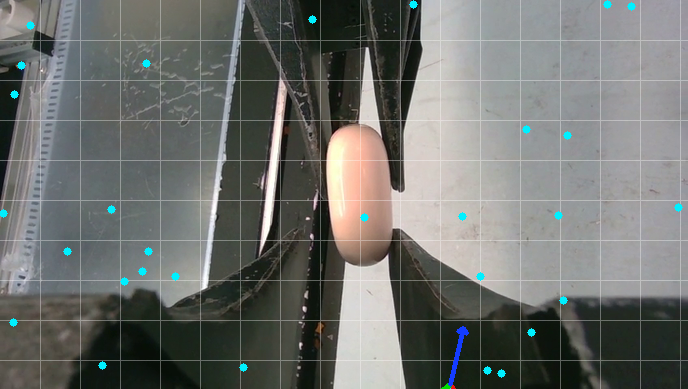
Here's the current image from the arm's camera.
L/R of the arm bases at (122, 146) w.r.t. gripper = left
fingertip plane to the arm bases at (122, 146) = 25.8 centimeters
